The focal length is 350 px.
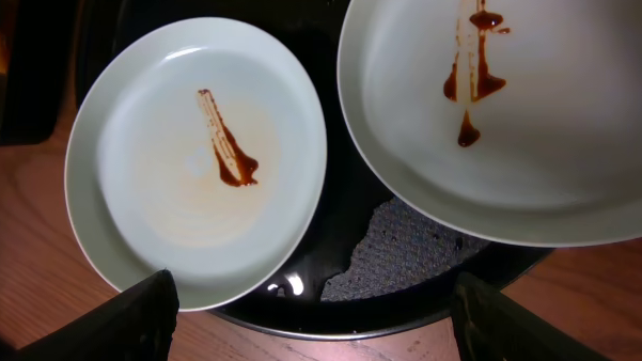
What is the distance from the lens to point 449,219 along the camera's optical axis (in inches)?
6.52

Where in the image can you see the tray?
(398, 296)

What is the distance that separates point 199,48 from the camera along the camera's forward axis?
23.2cm

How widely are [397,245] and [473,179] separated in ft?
0.182

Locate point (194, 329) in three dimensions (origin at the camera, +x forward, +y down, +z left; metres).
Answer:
(0.248, 0.108, 0.091)

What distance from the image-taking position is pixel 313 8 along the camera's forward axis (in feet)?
0.724

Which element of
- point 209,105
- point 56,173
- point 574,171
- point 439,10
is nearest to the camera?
point 574,171

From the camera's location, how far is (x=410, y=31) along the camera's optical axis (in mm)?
195

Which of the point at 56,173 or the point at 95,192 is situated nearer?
the point at 95,192

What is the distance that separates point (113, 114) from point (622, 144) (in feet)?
0.973

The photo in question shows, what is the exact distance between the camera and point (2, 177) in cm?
31.7

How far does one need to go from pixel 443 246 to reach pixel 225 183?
0.137 m

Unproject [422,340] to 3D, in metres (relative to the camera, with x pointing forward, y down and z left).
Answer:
(0.199, 0.091, -0.057)

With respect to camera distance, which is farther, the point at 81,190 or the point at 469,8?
the point at 81,190

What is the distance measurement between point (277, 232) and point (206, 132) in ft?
0.272

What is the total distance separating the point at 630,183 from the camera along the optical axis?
0.493ft

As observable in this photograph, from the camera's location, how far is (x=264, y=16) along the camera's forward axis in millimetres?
231

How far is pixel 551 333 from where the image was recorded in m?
0.065
